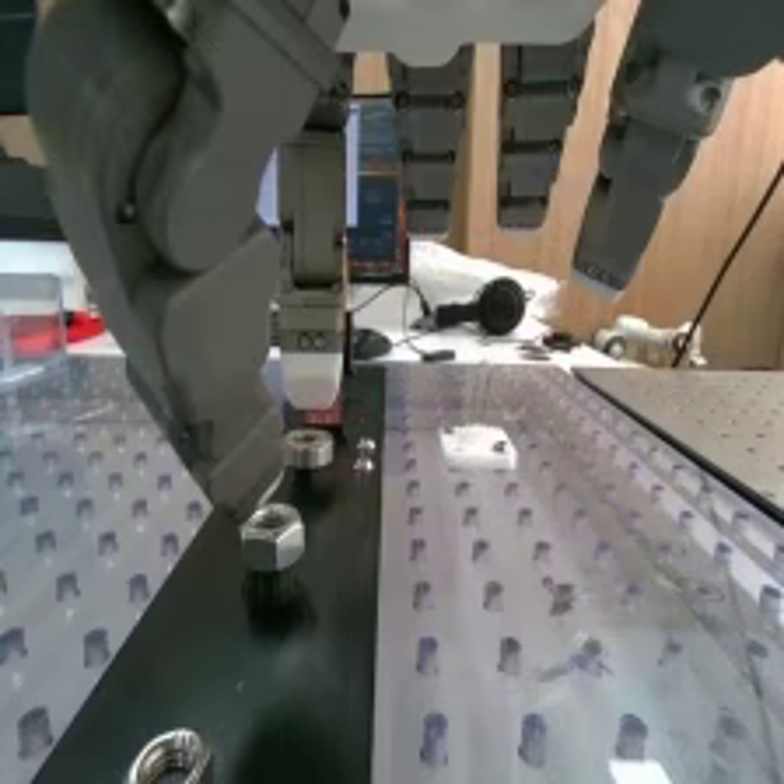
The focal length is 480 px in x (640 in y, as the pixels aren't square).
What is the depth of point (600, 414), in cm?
34.8
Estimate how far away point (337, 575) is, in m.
0.162
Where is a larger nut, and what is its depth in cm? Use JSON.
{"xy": [274, 537], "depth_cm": 14.6}
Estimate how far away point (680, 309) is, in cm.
279.8
